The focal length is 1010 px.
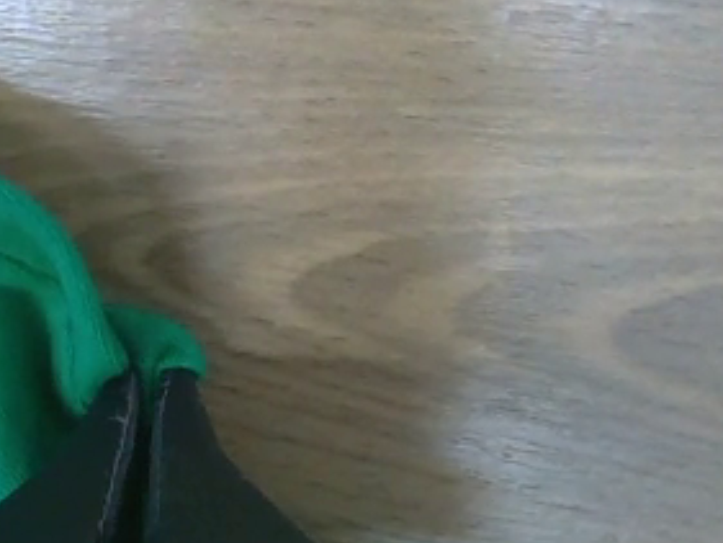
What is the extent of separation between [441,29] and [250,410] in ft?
0.201

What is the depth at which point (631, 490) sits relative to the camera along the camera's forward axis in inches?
6.05

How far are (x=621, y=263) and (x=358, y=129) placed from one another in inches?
1.58

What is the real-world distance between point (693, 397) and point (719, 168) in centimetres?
3.2

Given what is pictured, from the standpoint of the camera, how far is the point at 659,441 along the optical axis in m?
0.152

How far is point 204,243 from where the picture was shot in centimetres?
14.5

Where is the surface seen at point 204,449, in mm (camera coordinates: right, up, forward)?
(-17, -19, 109)

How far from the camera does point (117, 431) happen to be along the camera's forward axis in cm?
11.4

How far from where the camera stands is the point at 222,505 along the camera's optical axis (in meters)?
0.093

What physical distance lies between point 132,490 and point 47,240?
0.169 ft

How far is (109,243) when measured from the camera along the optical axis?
14.6cm

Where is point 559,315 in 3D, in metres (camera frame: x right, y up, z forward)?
(0.027, -0.006, 0.147)

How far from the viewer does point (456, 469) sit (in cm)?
15.3

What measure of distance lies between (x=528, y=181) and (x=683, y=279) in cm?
2.5

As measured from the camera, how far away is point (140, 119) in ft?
0.463

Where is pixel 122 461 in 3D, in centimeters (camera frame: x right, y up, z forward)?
(-2.5, -2.0, 10.4)

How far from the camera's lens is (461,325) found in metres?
0.148

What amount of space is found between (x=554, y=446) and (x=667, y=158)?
0.043 m
